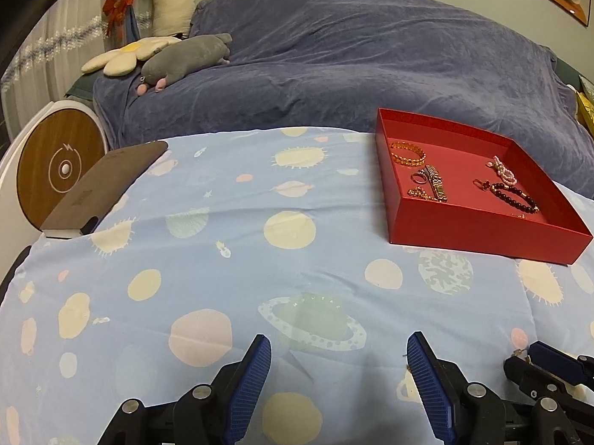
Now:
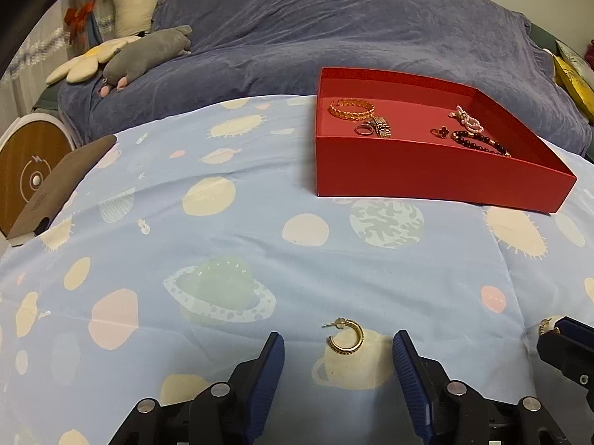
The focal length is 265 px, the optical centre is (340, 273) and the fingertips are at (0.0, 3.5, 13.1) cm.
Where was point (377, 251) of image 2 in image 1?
[440, 297]
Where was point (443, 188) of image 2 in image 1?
[487, 244]
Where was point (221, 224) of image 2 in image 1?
[307, 259]
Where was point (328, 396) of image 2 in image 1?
[409, 409]
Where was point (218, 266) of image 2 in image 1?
[313, 300]
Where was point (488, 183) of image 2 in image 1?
[522, 241]
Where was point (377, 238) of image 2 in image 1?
[439, 285]
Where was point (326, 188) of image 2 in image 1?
[397, 237]
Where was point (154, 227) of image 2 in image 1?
[235, 252]
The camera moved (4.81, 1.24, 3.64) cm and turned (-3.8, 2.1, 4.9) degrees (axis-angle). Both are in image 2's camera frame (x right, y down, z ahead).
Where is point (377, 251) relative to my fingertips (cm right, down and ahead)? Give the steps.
Match in image 1: (440, 297)
Lens distortion: too large to triangulate
Depth by eye ≈ 16.1 cm
Right of the camera = (x − centre x) × depth / focal length = (377 − 340) × 16.1 / 265 = 2.2 cm
Down from the camera = (y − centre y) × depth / focal length = (251 − 273) × 16.1 / 265 = -1.3 cm
Offset = (right, down, depth) − fingertips = (2.2, -1.3, 16.1) − (0.0, 3.5, 13.1) = (2.2, -4.8, 3.0) cm
Between the fingers? no
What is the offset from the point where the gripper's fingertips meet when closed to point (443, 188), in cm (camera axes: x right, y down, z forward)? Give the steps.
Match in image 1: (487, 244)
Lens distortion: too large to triangulate
Depth by eye ≈ 18.4 cm
Right of the camera ≈ 7.9 cm
Down from the camera ≈ -6.5 cm
Offset = (right, down, depth) − fingertips = (7.9, -6.5, 18.4) − (0.0, 3.5, 13.1) = (7.9, -10.0, 5.3) cm
Between the fingers? no
